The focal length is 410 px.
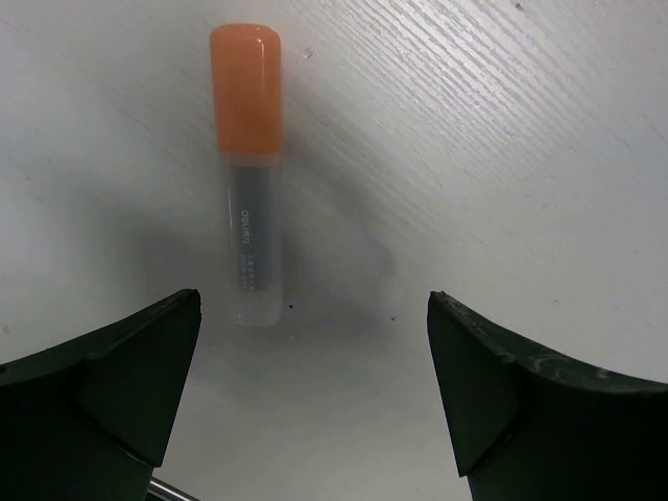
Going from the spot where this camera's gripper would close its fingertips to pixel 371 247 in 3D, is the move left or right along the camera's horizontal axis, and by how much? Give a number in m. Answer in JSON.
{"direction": "right", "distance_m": 0.025}

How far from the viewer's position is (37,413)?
0.07 metres

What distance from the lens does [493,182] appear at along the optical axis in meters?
0.17

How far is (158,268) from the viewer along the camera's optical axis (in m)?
0.18

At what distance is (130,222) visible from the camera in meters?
0.17

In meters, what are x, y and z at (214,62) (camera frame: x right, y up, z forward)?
(-0.037, 0.064, 0.135)

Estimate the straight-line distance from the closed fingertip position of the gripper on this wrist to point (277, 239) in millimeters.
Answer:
33

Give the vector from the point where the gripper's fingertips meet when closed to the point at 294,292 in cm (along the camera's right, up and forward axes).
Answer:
(-0.9, -0.1, 3.7)

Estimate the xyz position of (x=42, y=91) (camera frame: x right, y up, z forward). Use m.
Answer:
(-0.107, 0.061, 0.152)

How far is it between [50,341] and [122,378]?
0.14 m

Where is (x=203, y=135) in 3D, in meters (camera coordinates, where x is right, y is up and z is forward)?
(-0.048, 0.046, 0.158)

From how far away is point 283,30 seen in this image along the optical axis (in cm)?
14.4

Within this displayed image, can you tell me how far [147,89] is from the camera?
0.497 ft

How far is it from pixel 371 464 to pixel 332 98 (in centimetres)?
19.7

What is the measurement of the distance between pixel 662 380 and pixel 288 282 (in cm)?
19.5

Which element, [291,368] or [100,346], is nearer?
[100,346]

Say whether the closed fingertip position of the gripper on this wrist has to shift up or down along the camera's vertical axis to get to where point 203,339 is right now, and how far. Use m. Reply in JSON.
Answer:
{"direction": "down", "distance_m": 0.025}

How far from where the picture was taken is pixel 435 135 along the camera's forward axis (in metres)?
0.16

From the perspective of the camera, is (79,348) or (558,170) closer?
(79,348)

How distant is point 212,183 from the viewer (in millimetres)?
166

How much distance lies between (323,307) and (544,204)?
105 mm

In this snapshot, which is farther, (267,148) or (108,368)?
(267,148)

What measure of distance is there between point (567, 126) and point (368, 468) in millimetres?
201

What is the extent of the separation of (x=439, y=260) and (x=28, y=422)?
152 millimetres

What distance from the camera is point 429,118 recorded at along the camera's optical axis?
0.15 meters

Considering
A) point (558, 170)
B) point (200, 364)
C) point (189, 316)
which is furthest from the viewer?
point (200, 364)

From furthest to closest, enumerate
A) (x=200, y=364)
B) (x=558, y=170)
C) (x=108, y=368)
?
(x=200, y=364) > (x=558, y=170) > (x=108, y=368)
